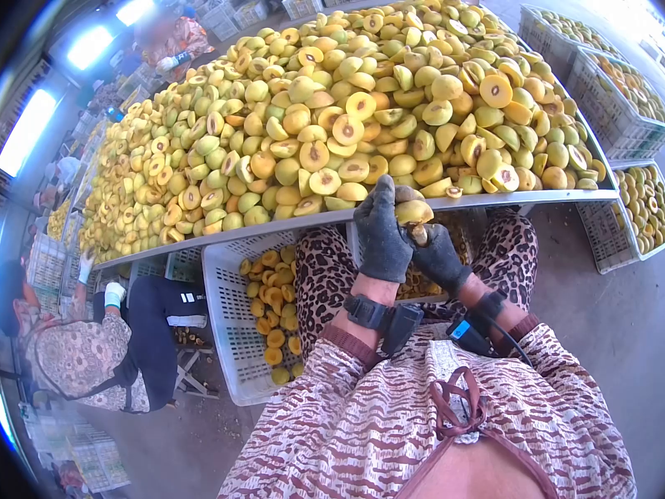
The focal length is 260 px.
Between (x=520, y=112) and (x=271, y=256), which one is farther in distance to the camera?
(x=271, y=256)

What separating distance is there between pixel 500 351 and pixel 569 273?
27.72 inches

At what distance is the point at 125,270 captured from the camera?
98.8cm

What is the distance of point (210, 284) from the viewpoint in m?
0.742

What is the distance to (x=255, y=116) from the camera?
0.534 m

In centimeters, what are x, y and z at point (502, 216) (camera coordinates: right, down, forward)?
(36.9, -7.6, 46.5)

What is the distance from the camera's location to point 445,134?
411 millimetres

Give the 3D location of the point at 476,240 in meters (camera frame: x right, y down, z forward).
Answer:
(0.393, -0.028, 0.623)

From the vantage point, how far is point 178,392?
920 millimetres

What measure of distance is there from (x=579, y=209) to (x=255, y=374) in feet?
4.469

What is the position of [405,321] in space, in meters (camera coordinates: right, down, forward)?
(0.090, 0.090, 0.300)

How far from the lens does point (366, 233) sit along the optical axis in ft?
1.083

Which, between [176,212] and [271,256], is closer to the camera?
[176,212]

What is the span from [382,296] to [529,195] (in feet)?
1.157

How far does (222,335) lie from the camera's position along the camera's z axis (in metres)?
0.691

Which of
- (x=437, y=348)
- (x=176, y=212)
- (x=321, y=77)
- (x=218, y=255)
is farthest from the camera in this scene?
(x=218, y=255)

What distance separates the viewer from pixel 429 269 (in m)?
0.351

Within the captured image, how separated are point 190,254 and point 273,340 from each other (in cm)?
50.7

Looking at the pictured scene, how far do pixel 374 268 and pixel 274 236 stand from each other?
622 mm

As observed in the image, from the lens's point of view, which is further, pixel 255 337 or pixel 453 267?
pixel 255 337

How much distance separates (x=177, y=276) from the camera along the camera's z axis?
93.2 centimetres

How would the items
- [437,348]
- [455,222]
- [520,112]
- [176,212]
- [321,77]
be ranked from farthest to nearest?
[455,222] > [176,212] > [321,77] > [520,112] > [437,348]

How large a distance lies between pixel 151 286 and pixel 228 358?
332mm
